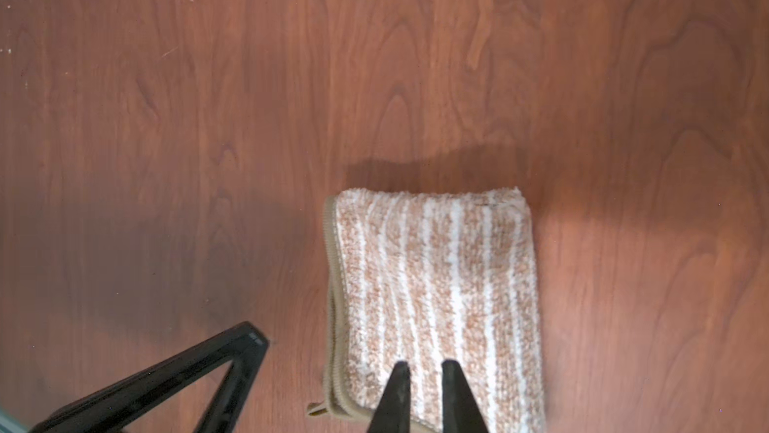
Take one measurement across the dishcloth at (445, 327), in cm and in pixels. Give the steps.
Actual span ≈ 12.0 cm
Edges: (328, 328), (539, 327)
Span in the image = sqrt((539 - 328)^2 + (328 - 327)^2) = 211 px
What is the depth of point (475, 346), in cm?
16.6
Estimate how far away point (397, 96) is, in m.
0.201
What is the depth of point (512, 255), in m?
0.158
